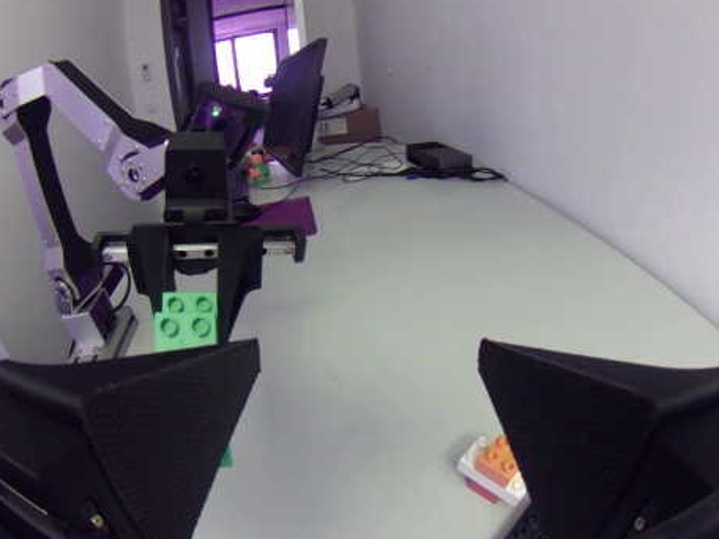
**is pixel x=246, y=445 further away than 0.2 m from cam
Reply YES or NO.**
YES

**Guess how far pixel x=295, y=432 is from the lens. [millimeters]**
~340 mm

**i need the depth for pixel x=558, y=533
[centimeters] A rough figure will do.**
~5 cm

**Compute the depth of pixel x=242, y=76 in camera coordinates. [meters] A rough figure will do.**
~3.70 m

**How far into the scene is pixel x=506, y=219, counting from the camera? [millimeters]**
~714 mm

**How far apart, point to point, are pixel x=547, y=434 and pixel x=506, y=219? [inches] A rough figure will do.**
~28 in

